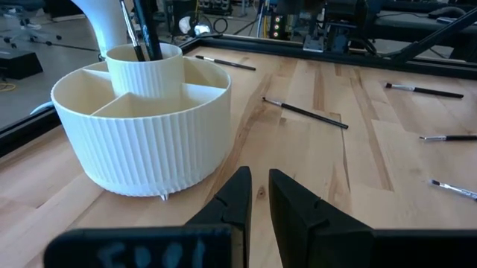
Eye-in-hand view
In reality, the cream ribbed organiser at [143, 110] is 15 centimeters wide.
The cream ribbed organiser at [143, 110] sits 20 centimeters from the camera.
